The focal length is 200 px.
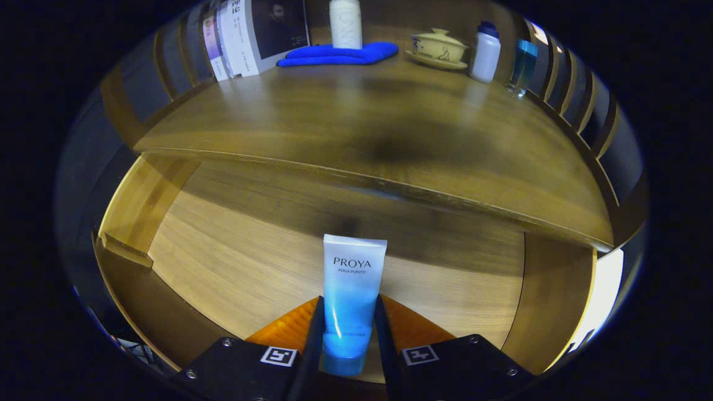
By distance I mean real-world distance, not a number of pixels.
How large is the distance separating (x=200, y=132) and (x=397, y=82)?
174 millimetres

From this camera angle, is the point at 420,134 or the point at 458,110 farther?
the point at 458,110

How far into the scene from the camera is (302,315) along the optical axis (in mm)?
100

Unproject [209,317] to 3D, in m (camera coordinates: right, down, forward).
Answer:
(-0.155, 0.139, 0.135)

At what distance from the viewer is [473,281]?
6.22 inches

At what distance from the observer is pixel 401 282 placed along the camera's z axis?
0.164 m

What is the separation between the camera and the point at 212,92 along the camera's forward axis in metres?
0.189

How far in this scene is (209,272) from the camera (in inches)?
6.49

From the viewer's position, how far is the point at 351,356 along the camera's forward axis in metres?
0.101

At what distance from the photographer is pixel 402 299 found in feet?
0.512

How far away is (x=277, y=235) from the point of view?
19.0cm

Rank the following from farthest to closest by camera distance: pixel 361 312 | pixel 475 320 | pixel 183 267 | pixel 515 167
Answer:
pixel 183 267 > pixel 475 320 > pixel 361 312 > pixel 515 167

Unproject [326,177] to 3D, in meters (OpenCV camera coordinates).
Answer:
(-0.013, -0.012, 0.090)

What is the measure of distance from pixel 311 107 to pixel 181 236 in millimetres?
239

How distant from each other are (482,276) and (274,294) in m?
0.203

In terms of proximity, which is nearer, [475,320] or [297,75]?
[475,320]

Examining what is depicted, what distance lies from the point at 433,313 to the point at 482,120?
0.187 metres

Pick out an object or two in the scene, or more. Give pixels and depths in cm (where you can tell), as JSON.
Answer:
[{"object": "blue cloth", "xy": [342, 54]}, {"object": "small blue bottle", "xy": [523, 67]}, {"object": "white pump bottle", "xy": [345, 20]}, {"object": "blue-and-white squeeze tube", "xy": [350, 294], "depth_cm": 11.2}, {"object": "lidded ceramic bowl", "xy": [439, 48]}, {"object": "slatted rail", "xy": [578, 101]}]
